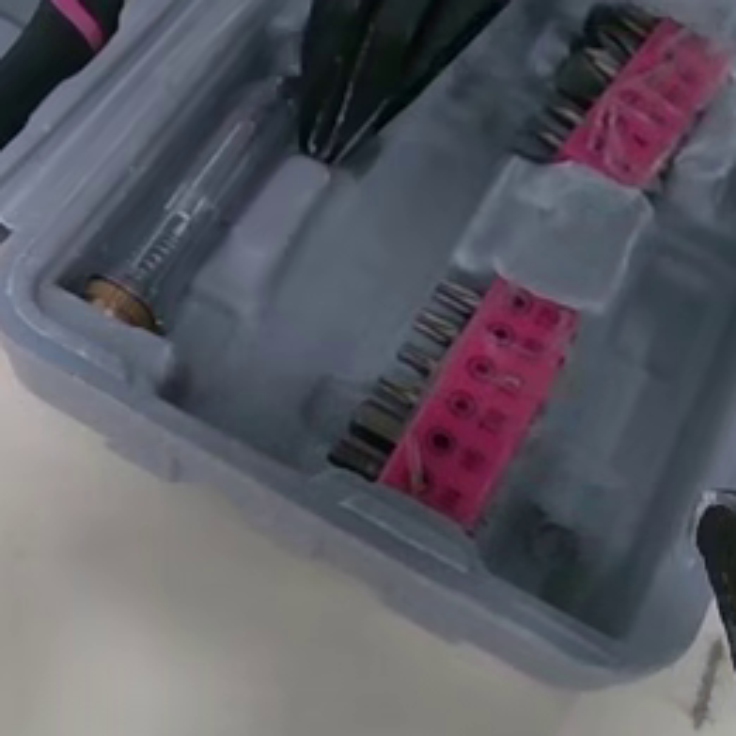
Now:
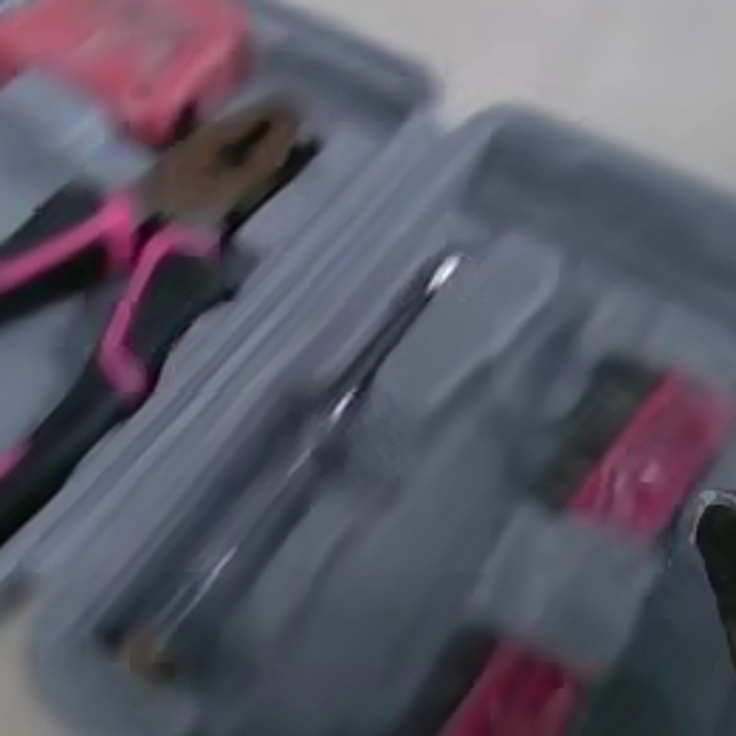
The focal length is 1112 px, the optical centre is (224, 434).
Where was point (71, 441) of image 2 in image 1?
[24, 87]
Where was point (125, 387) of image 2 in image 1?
[79, 33]
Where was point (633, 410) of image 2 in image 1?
[623, 59]
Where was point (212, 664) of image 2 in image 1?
[188, 308]
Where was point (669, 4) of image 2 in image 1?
out of view
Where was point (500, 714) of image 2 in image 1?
[494, 350]
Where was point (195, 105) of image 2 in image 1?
out of view
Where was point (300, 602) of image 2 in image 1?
[279, 250]
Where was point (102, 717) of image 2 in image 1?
[77, 355]
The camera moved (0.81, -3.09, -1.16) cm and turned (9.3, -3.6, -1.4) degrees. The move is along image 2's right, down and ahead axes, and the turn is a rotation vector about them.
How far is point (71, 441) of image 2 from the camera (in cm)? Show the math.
Match in image 1: (24, 87)
Lens distortion: small
With the camera's turn undone = (24, 87) rotated by (-9.3, 3.6, 1.4) degrees = (107, 276)
Disparity in y = 276 - 441 = -165 px
Pixels from centre = 276 - 434 = -158 px
Depth = (focal length * move down - pixels from centre * move ahead) / disparity = (1112 * (-3.09) - (-158) * (-1.16)) / (-165) = (-3436.08 - 183.28) / (-165) = -3619.36 / (-165) = 21.9 cm
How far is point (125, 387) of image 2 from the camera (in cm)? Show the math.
Match in image 1: (79, 33)
Lens distortion: small
With the camera's turn undone = (79, 33) rotated by (-9.3, 3.6, 1.4) degrees = (162, 227)
Disparity in y = 227 - 387 = -160 px
Pixels from centre = 227 - 434 = -207 px
Depth = (focal length * move down - pixels from centre * move ahead) / disparity = (1112 * (-3.09) - (-207) * (-1.16)) / (-160) = (-3436.08 - 240.12) / (-160) = -3676.2 / (-160) = 23.0 cm
